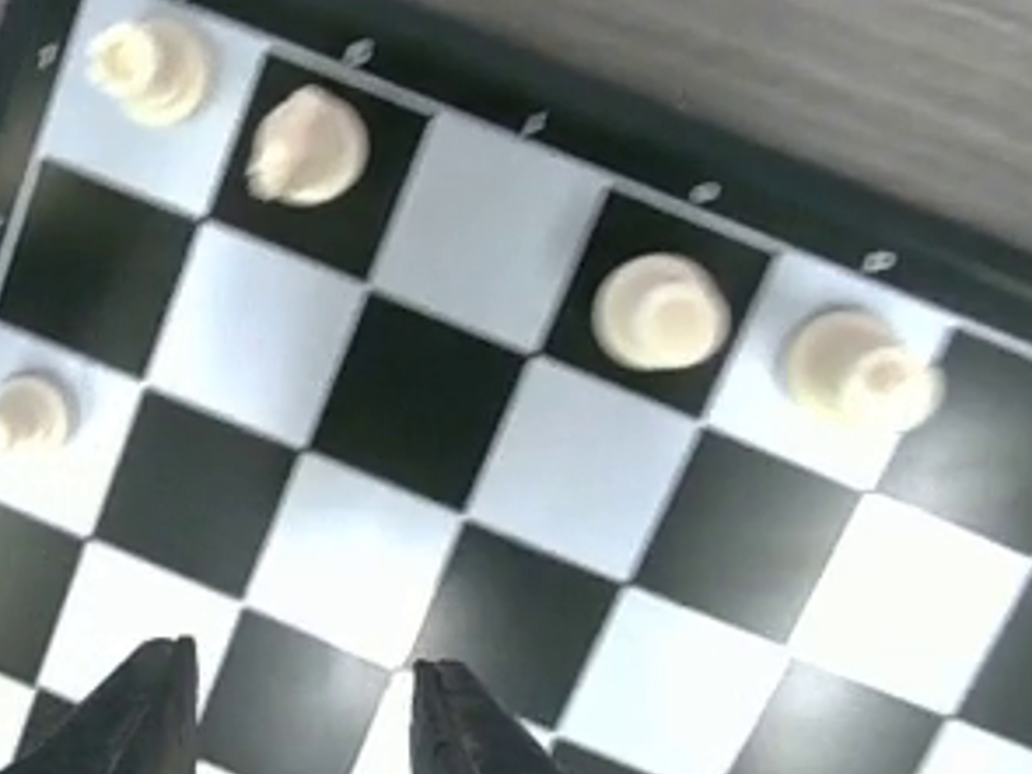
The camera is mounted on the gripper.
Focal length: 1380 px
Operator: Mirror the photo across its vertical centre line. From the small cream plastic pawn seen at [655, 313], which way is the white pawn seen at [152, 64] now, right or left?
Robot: Right.
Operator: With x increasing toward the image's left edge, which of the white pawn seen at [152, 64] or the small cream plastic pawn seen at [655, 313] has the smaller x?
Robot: The small cream plastic pawn.
